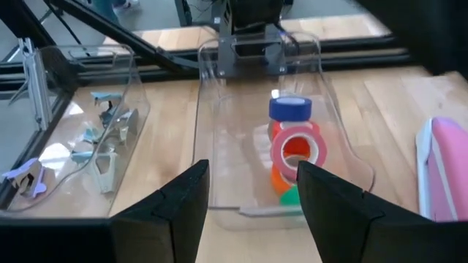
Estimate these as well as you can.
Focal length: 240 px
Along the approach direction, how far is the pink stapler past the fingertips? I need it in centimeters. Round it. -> around 16 centimeters
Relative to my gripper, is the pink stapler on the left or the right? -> right
